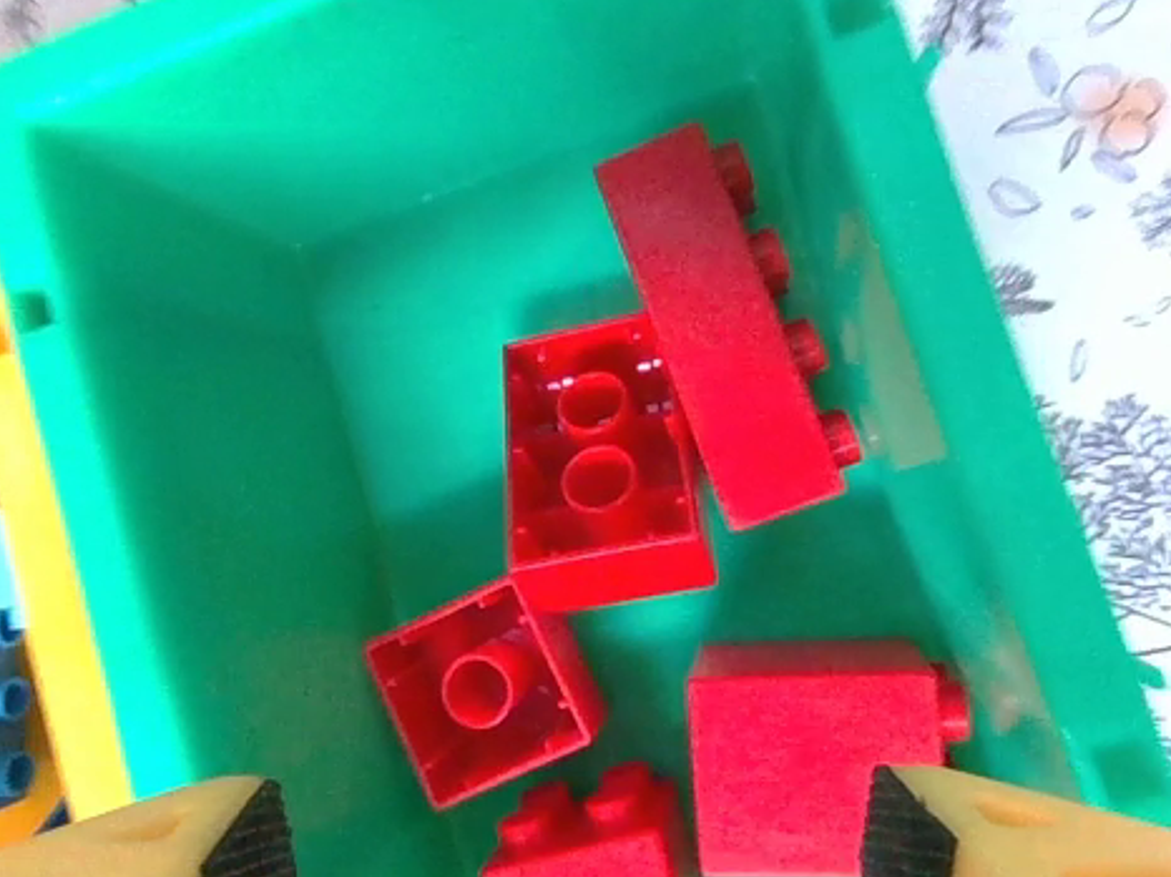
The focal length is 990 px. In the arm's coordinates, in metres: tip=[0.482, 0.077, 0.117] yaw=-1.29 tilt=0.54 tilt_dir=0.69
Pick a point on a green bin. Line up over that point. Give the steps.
Green bin: at (157, 471)
Where the gripper would land: (679, 671)
Gap right in the image ≈ -0.068 m
Gap up in the image ≈ 0.036 m
Image right, in the arm's axes = (cos(yaw), sin(yaw)) = (cos(-1.29), sin(-1.29)) = (0.277, -0.961)
Image up, in the arm's axes = (-sin(yaw), cos(yaw)) = (0.961, 0.277)
Move = gap right × image right + gap up × image up = -0.068 × (0.277, -0.961) + 0.036 × (0.961, 0.277) = (0.016, 0.075) m
New position = tip + move = (0.482, 0.077) + (0.016, 0.075) = (0.498, 0.152) m
Distance to move = √(0.016² + 0.075²) = 0.077 m
Already lined up (within 0.02 m)? 0.077 ≥ 0.02, so no
